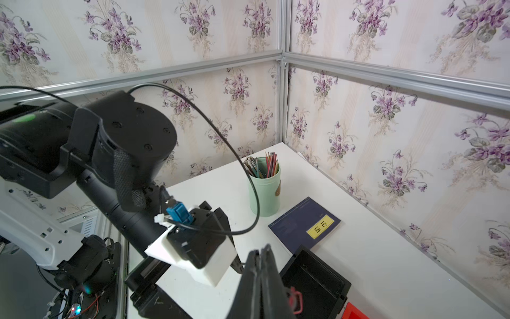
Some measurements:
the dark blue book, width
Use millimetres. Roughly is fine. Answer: It's about 122 mm across.
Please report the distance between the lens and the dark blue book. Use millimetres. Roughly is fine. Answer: Looks like 552 mm.
